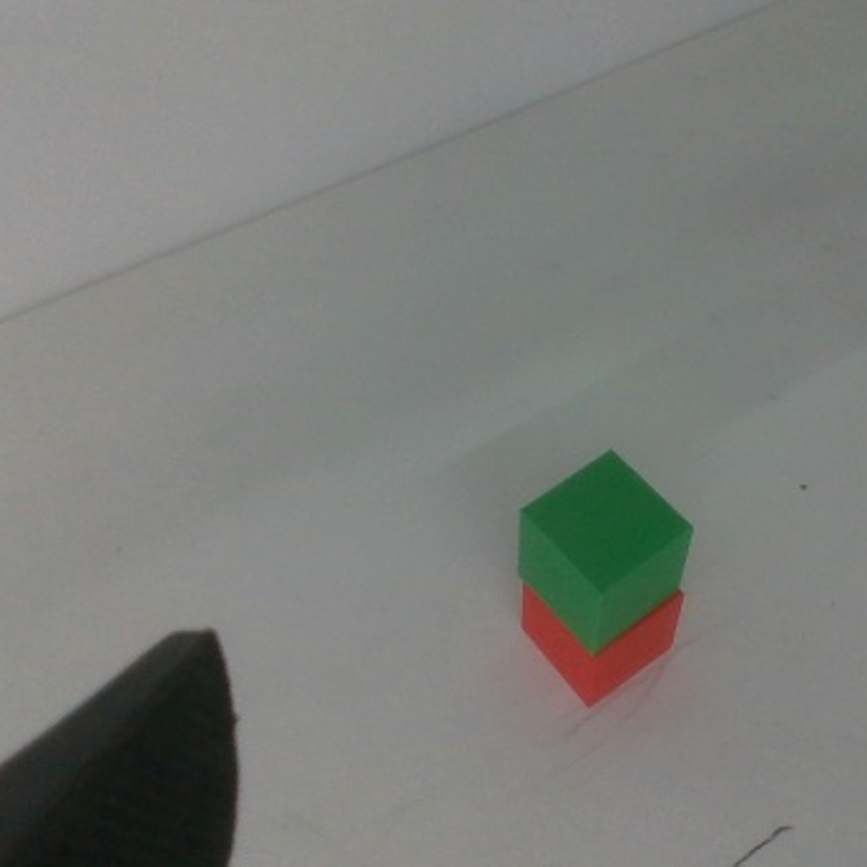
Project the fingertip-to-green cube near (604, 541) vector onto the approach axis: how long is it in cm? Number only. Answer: 29.8
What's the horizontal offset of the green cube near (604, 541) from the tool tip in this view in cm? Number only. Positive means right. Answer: 1.8
